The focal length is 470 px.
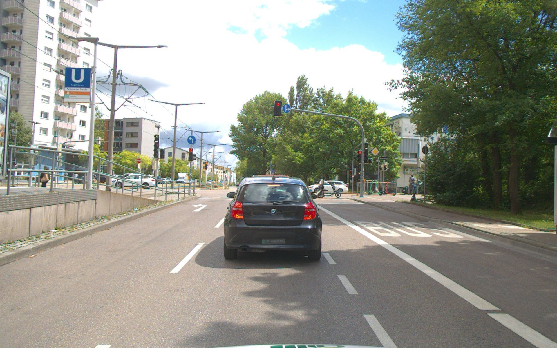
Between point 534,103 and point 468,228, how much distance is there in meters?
7.08

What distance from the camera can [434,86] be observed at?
656 inches

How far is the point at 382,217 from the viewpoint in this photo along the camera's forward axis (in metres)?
17.2

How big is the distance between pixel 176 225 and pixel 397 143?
166ft

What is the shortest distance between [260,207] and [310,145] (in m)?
61.2

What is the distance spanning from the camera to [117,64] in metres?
31.6

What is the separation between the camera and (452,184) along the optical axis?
23.3m

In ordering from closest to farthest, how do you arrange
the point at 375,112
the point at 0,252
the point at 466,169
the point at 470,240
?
the point at 0,252, the point at 470,240, the point at 466,169, the point at 375,112

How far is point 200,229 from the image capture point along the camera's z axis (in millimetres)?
12496

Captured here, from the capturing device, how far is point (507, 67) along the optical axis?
721 inches

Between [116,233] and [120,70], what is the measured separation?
2297 centimetres

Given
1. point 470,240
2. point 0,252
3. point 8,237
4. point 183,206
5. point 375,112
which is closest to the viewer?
point 0,252

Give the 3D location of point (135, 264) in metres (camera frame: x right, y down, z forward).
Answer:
(-2.42, 1.46, 7.68)

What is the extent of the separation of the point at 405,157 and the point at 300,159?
14.7m

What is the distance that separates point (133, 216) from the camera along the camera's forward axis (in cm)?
1453

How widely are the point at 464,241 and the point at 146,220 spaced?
9.38m

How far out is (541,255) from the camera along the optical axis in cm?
937

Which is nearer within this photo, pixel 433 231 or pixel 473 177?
pixel 433 231

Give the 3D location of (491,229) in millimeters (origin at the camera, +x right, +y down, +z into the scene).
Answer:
(5495, 1466, 12346)

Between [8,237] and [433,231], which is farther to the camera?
[433,231]

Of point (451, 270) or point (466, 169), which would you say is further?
point (466, 169)

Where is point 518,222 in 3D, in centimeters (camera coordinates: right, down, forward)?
(715, 150, 1422)

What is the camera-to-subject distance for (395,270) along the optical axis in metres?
7.50
